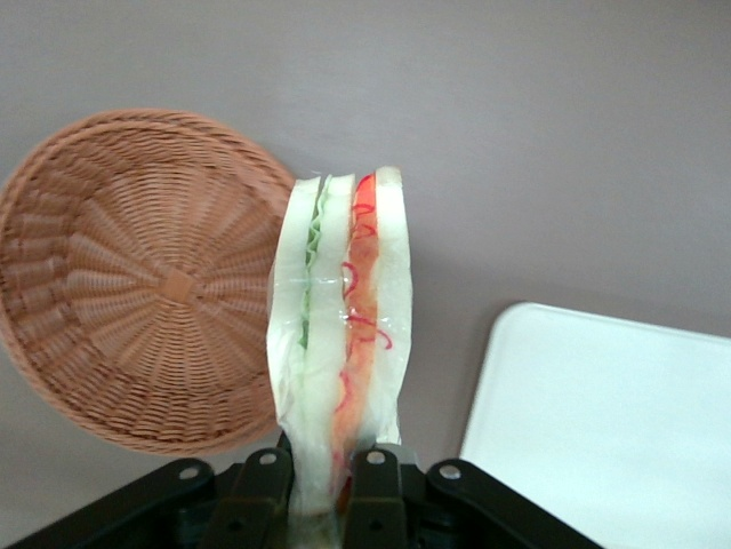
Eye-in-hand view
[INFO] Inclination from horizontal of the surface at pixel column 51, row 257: 54°
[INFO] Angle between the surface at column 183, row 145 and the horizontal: 62°
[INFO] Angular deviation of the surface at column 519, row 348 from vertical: 89°
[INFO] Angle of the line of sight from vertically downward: 11°
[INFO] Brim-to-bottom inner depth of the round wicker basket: 4.4 centimetres
